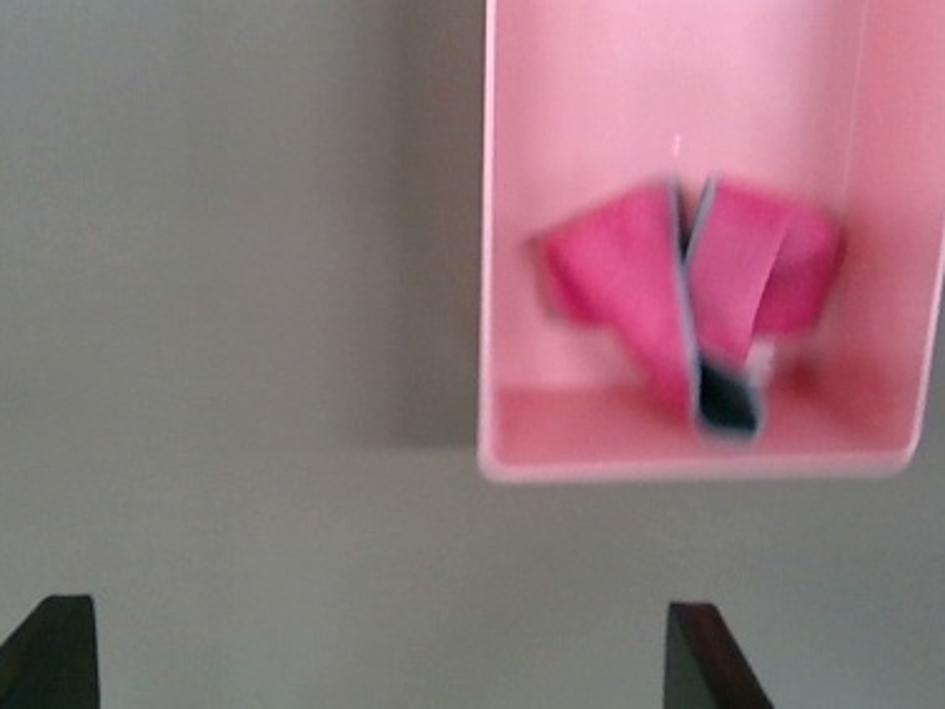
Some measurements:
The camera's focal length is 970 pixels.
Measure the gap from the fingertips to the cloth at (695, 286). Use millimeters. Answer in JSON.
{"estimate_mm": 421}
